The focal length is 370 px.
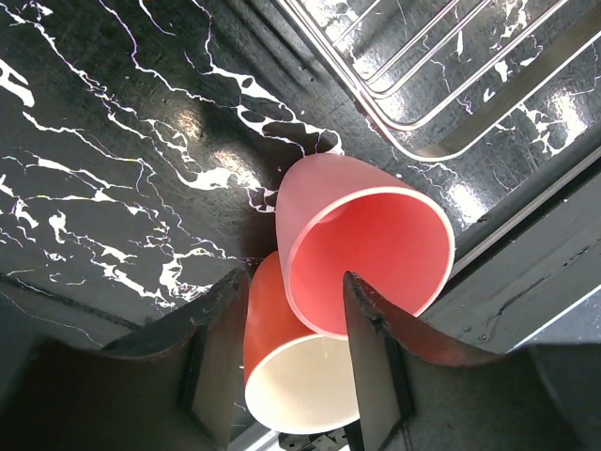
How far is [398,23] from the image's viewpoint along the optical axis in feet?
0.699

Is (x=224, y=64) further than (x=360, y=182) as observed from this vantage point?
Yes

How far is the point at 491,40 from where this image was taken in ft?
0.745

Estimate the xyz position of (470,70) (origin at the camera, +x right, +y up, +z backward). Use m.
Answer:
(0.108, 0.102, -0.234)

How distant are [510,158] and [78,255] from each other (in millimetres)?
316

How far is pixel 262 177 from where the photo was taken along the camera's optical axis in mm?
243

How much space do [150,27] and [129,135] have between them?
0.200 ft

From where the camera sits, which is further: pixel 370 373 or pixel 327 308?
pixel 327 308

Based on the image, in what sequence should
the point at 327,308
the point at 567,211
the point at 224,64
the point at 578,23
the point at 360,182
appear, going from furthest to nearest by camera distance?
the point at 567,211 → the point at 578,23 → the point at 224,64 → the point at 327,308 → the point at 360,182

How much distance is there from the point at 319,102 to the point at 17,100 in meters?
0.169

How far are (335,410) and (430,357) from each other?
0.183m

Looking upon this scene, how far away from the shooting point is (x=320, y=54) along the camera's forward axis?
213 millimetres

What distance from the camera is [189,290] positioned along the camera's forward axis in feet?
0.905

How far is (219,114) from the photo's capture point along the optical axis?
21.9 centimetres

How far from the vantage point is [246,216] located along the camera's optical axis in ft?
0.837

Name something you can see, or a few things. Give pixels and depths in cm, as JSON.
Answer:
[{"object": "mug", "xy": [300, 377], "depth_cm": 23.5}, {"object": "cup", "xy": [366, 244], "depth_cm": 22.5}]

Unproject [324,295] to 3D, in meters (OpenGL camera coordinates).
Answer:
(0.012, -0.035, -0.195)

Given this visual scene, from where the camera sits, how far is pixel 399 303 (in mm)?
188
